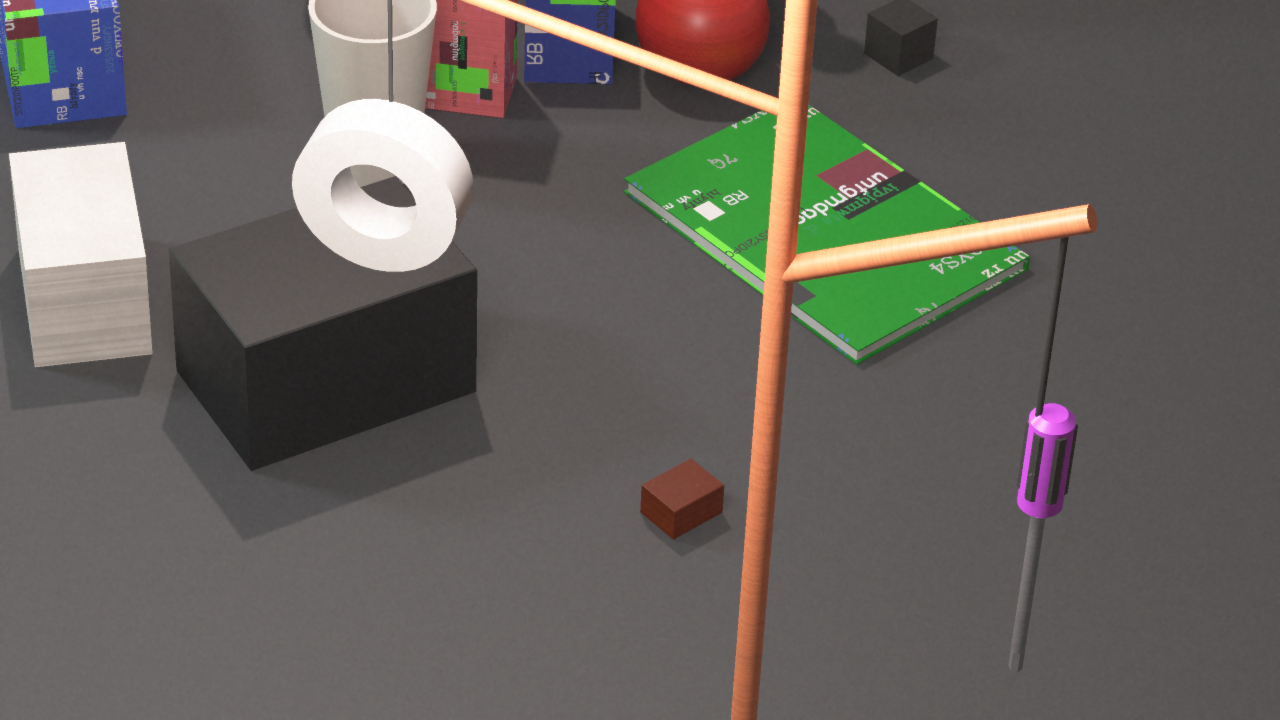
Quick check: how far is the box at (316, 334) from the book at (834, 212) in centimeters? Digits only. 32
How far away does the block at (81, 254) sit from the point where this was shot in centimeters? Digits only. 170
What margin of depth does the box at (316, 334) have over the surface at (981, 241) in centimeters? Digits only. 48
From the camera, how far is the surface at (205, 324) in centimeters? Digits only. 167
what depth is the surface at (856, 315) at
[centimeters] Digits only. 177
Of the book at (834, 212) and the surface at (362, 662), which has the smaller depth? surface at (362, 662)
